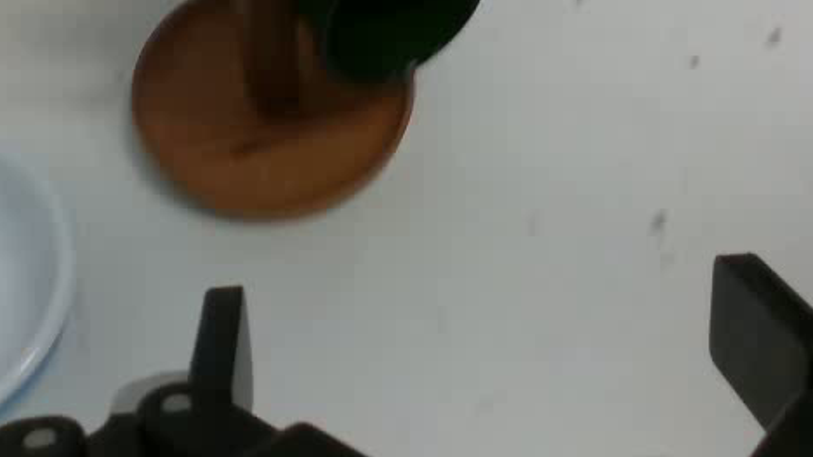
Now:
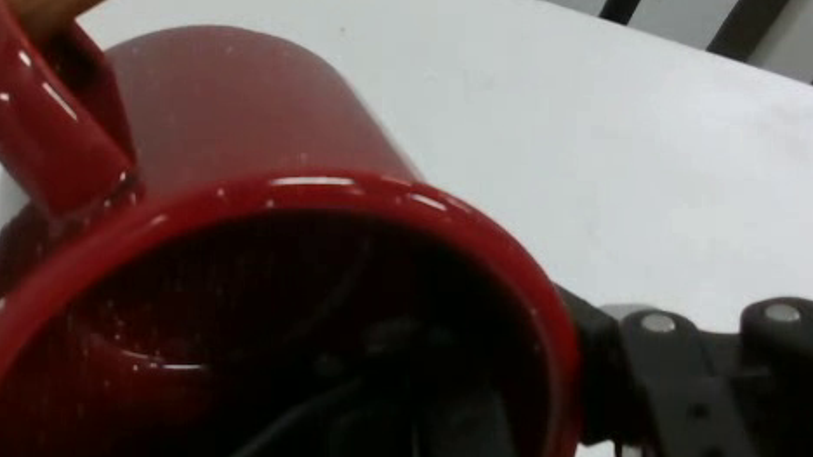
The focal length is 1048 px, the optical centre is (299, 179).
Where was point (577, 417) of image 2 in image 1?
out of view
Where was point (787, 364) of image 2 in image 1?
out of view
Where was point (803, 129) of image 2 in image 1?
out of view
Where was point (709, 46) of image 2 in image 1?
out of view
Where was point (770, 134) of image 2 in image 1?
out of view
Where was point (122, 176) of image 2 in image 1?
out of view
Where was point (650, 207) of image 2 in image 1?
out of view
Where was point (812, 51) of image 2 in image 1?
out of view
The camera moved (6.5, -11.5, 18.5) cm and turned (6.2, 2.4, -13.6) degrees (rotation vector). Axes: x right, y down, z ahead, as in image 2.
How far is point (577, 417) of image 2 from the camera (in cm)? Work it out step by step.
Same point in image 1: out of view, so can't triangulate
Estimated depth: about 15.8 cm
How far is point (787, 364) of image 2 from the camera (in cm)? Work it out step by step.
Same point in image 1: out of view, so can't triangulate
Estimated depth: about 14.5 cm
